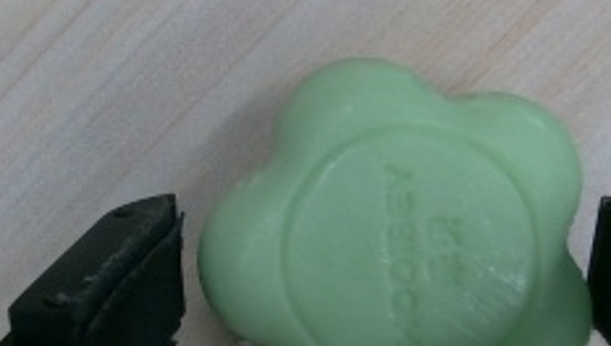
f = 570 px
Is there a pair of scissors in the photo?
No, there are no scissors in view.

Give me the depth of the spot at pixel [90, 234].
82 millimeters

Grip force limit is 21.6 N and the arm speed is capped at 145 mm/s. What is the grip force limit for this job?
21.6 N

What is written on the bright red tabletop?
The surface isn't bright red; it is a pale, wood-grained one with no writing visible on it.

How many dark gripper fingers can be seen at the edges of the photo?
Two dark gripper fingers can be seen.

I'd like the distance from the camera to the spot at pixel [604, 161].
118 millimeters

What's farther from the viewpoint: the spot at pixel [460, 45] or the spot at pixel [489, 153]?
the spot at pixel [460, 45]

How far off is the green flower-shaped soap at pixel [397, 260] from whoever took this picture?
83 millimeters

